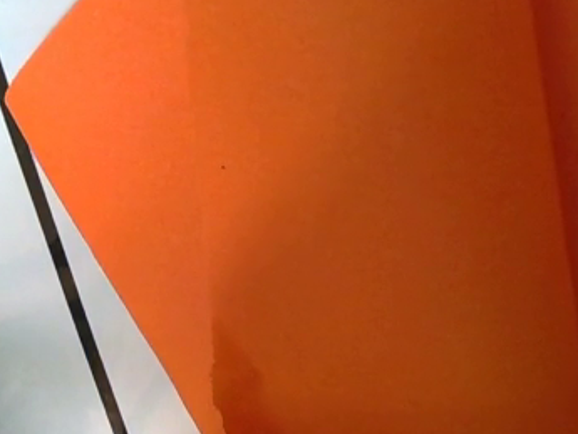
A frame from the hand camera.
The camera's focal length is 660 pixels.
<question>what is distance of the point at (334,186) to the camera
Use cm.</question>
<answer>About 7.2 centimetres</answer>
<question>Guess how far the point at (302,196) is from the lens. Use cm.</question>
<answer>About 7.4 centimetres</answer>
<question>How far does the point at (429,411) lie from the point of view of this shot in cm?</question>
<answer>About 7.1 centimetres</answer>
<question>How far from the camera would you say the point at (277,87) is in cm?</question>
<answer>About 7.4 centimetres</answer>
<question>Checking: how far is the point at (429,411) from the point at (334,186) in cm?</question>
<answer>About 2.6 centimetres</answer>
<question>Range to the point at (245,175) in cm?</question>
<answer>About 7.9 centimetres</answer>
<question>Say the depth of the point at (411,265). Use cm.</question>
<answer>About 6.9 centimetres</answer>
